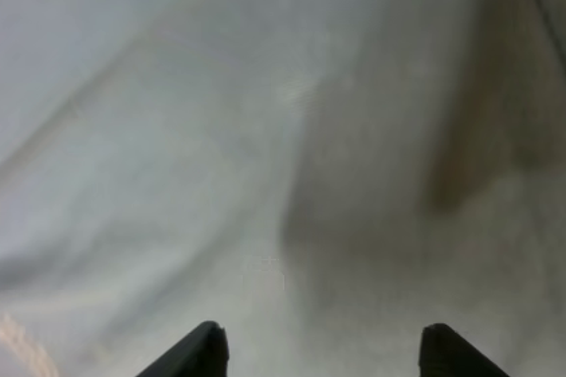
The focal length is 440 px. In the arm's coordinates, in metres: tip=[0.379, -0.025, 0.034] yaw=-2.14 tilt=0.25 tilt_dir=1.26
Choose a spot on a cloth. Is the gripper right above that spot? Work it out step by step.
Cloth: pixel (313, 145)
Spot straight below the gripper: (355, 239)
Gap right in the image ≈ -0.012 m
Gap up in the image ≈ 0.029 m
Image right, in the arm's axes = (cos(yaw), sin(yaw)) = (cos(-2.14), sin(-2.14)) = (-0.539, -0.842)
Image up, in the arm's axes = (-sin(yaw), cos(yaw)) = (0.842, -0.539)
Move = gap right × image right + gap up × image up = -0.012 × (-0.539, -0.842) + 0.029 × (0.842, -0.539) = (0.031, -0.006) m
Target = tip + move = (0.379, -0.025) + (0.031, -0.006) = (0.410, -0.031) m
Length of the move = √(0.031² + (-0.006)²) = 0.032 m
Lined up (within 0.02 m)? 0.032 ≥ 0.02, so no
